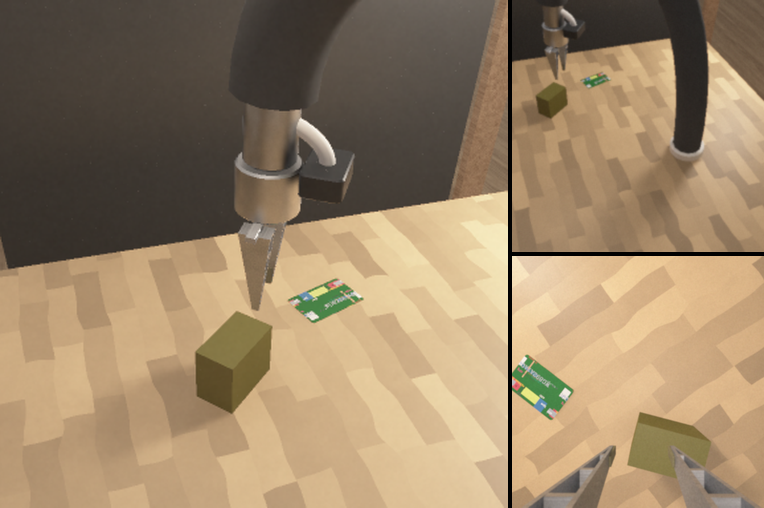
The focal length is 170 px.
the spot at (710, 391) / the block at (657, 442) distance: 113 millimetres.
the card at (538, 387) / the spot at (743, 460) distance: 302 millimetres.
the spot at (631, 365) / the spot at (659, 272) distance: 134 millimetres.
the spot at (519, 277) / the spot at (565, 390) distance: 174 millimetres.
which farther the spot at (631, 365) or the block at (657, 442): The spot at (631, 365).
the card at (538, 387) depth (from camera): 246 millimetres.
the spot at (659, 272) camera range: 241 millimetres.
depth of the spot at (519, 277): 247 millimetres.
